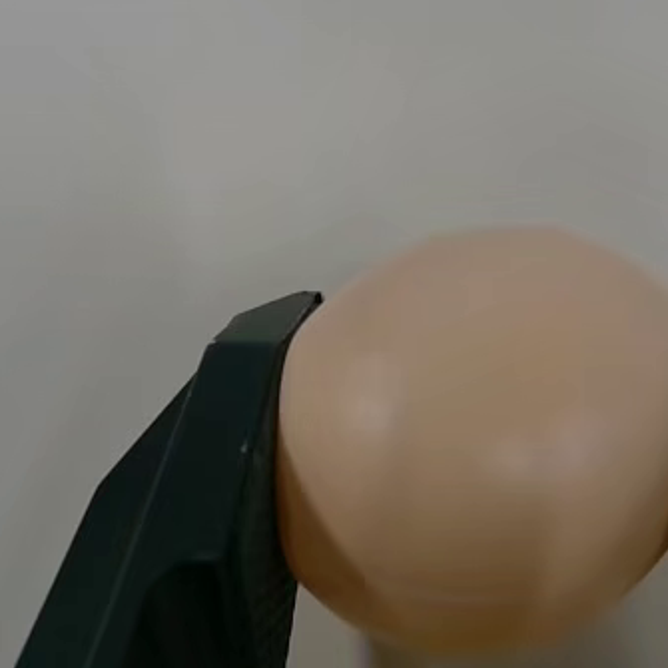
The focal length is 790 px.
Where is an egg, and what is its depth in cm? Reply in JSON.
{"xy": [489, 429], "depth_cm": 6.7}
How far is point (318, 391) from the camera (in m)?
0.070
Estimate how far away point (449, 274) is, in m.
0.080
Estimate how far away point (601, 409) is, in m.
0.068
